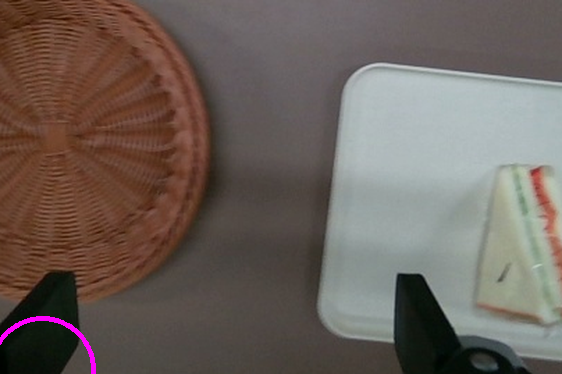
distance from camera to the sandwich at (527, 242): 0.458 metres
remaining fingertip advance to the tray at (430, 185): 0.340 metres
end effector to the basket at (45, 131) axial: 0.348 metres
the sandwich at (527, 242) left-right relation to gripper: Right
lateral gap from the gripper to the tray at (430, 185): Right: 0.157 metres
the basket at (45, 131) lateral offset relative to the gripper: Left: 0.209 metres
